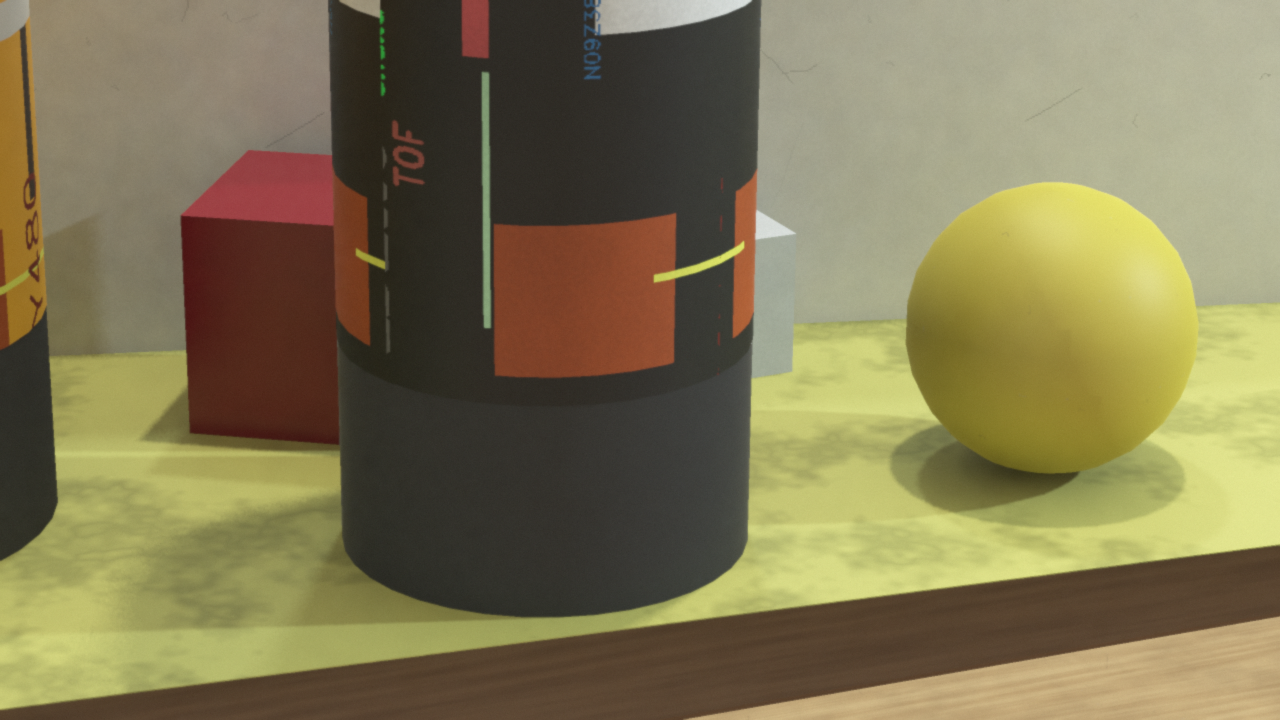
width (the ball):
0.055 m
range to the ball:
0.582 m
